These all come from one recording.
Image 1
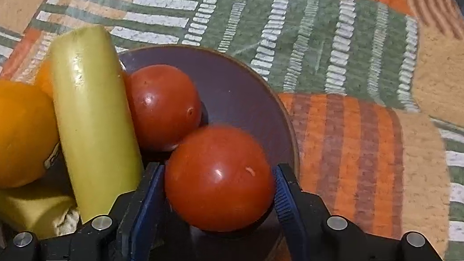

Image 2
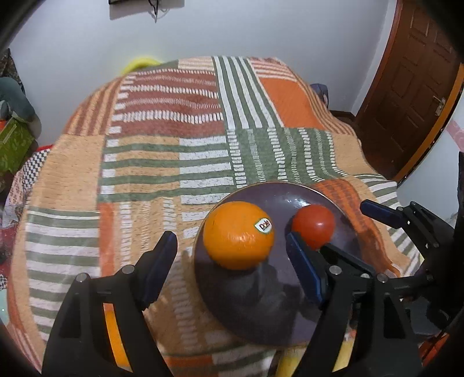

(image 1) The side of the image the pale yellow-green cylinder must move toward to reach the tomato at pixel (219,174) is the right.
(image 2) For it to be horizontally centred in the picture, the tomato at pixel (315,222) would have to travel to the left.
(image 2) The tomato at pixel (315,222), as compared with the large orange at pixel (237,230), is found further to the right in the image.
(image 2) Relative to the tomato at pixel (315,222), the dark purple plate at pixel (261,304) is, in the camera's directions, 5.3 centimetres to the left, 8.3 centimetres down and 1.2 centimetres back.
